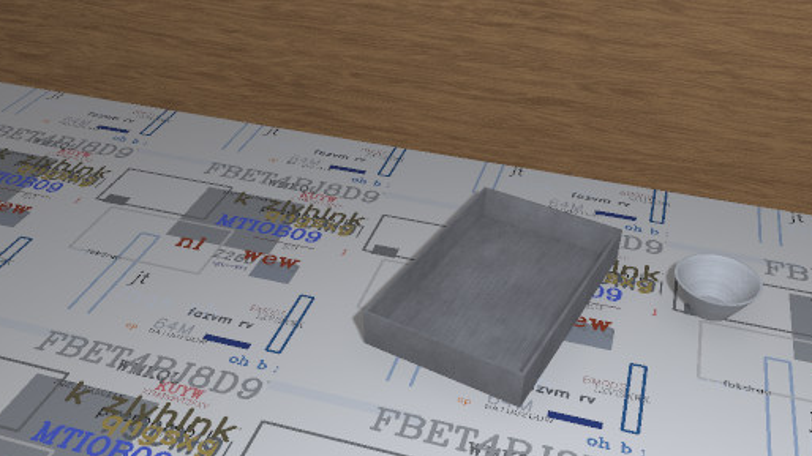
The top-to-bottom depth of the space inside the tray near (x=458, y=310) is 0.040m.
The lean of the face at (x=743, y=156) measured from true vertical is 0°.
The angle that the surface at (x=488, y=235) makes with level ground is 0°.
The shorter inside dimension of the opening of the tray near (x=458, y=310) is 0.173m.
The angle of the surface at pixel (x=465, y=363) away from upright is 0°.
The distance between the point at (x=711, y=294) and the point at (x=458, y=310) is 0.288m.
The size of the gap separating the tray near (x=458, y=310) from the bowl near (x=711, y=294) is 0.074m.
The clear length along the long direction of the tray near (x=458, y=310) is 0.273m.
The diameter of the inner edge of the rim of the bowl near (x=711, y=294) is 0.086m.
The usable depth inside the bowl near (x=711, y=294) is 0.041m.
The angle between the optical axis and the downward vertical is 55°.
